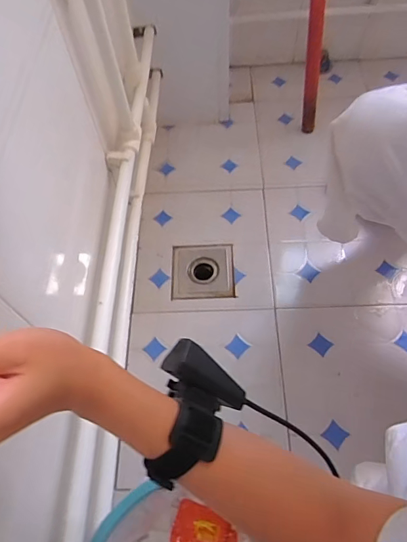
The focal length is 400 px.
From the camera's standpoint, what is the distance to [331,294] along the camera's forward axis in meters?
0.77

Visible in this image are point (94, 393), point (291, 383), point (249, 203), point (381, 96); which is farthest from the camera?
point (249, 203)

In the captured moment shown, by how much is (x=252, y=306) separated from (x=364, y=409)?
0.26 meters

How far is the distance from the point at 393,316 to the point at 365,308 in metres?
0.05

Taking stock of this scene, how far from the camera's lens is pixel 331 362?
0.70m

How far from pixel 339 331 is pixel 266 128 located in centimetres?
55.4

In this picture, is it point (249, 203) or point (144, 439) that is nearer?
point (144, 439)

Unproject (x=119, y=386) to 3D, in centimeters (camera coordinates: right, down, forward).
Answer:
(-5.6, 7.7, 26.8)

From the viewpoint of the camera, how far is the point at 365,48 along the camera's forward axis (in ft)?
3.55

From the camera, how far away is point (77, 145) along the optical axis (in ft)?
1.91

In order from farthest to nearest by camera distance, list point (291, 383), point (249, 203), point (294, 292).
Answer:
point (249, 203) > point (294, 292) > point (291, 383)

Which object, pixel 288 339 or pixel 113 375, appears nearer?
pixel 113 375

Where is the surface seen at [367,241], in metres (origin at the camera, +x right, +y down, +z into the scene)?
(0.336, -0.060, 0.820)

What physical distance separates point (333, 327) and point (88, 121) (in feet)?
1.77

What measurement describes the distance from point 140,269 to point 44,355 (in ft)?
1.94

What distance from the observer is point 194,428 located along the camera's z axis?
0.27 m

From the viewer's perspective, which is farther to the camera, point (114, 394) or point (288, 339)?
point (288, 339)

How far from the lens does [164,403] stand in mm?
280

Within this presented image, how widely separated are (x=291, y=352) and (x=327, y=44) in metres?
0.82

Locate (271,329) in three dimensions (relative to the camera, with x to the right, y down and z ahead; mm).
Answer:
(125, 107, 741)

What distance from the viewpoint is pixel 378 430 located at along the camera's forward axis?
63.6 cm

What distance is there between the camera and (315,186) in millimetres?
906

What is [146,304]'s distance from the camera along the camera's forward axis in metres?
0.78
